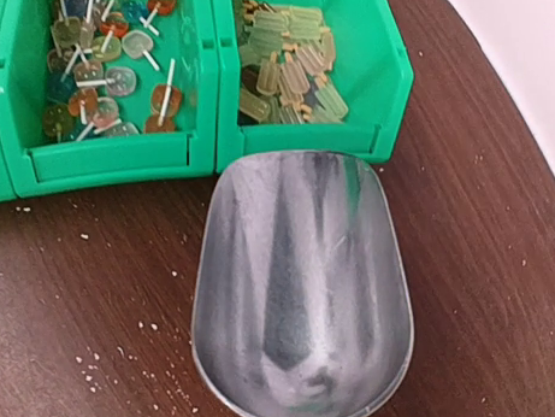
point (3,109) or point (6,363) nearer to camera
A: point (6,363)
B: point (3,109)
B
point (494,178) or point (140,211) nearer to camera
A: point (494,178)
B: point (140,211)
B
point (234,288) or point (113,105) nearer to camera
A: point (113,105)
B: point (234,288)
B
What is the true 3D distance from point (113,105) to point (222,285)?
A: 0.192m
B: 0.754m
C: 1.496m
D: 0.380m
A
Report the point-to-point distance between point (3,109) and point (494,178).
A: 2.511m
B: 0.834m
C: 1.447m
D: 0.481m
D
